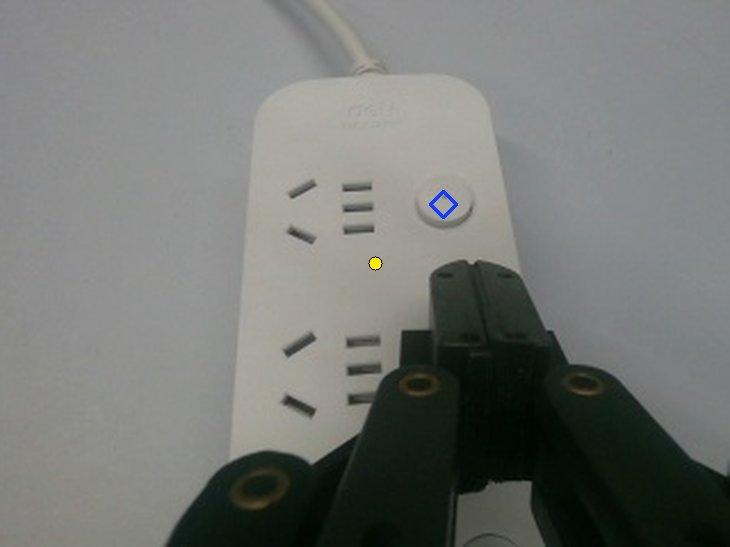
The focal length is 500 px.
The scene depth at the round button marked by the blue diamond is 4.9 in.
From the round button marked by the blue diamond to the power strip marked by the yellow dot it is 0.9 in.
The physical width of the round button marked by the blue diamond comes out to 0.6 in.
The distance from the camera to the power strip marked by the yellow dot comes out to 4.7 in.
